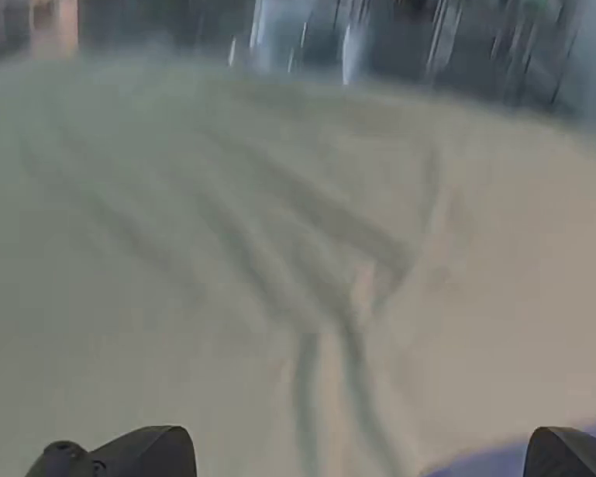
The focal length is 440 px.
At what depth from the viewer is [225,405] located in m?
0.330

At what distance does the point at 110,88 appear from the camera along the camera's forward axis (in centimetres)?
83.5

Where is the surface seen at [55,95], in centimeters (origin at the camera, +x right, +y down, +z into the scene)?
(-49.6, -28.1, 78.2)

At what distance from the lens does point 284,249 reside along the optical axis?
0.494 meters

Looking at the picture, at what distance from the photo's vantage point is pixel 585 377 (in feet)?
1.265

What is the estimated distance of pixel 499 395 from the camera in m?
0.362

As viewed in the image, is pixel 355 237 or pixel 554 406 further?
pixel 355 237

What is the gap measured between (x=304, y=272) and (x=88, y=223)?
0.844 ft

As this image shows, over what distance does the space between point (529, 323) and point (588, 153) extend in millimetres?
834

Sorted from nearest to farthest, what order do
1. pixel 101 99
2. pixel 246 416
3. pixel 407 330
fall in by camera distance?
pixel 246 416, pixel 407 330, pixel 101 99

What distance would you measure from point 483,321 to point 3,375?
0.468 m

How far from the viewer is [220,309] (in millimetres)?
411

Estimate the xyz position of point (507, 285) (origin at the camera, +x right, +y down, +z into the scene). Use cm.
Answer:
(25.5, 5.8, 49.6)

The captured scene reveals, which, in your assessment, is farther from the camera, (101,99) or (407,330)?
(101,99)

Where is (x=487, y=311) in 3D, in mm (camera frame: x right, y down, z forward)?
(210, 83, 455)

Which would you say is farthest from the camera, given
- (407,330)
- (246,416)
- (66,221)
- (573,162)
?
(573,162)

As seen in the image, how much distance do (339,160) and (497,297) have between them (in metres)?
0.337

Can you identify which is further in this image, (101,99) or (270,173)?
(101,99)

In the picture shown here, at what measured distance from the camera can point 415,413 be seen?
0.341 metres

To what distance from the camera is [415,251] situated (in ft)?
1.721

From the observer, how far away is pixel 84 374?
0.331 m

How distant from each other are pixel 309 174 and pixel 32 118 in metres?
0.516

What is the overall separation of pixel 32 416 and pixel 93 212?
10.65 inches
